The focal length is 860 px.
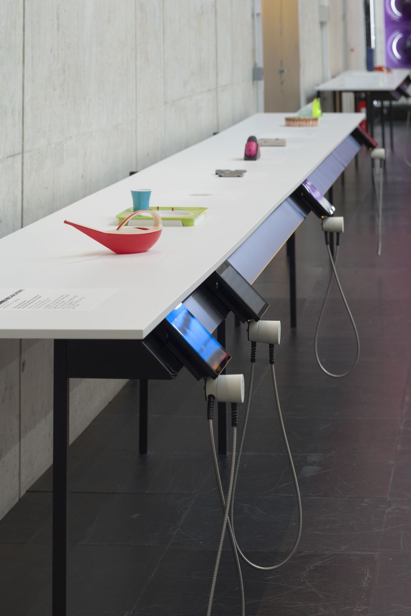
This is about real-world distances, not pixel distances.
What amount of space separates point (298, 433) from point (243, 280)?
1.11 meters

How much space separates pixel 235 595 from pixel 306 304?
2.75 metres

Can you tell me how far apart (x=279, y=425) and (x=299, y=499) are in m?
0.99

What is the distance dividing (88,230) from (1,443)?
81cm

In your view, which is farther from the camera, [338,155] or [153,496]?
[338,155]

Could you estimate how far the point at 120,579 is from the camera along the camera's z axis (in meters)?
2.23

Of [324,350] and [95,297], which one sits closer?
[95,297]

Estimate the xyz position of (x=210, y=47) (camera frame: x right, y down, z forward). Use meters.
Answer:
(0.03, -1.62, 5.34)

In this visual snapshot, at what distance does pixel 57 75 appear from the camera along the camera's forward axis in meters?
2.86

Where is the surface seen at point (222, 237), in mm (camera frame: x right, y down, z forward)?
(45, -187, 2282)

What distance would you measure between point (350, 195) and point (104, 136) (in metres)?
5.04

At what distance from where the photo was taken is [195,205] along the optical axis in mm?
2742

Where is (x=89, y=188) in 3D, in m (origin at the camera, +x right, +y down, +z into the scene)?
(-0.44, -0.45, 3.26)

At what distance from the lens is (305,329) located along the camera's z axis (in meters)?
4.29

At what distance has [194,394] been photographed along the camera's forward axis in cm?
354

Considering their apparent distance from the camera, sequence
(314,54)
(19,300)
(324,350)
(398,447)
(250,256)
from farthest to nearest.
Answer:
(314,54), (324,350), (398,447), (250,256), (19,300)

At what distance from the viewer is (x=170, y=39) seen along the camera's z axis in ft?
14.5

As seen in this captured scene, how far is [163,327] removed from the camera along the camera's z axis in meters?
1.74

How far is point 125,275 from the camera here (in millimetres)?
1930

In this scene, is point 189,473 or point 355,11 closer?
point 189,473

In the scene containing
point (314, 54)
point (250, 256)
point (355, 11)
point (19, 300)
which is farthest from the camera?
point (355, 11)

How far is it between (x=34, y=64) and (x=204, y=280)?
3.60ft

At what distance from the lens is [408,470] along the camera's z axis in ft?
9.05
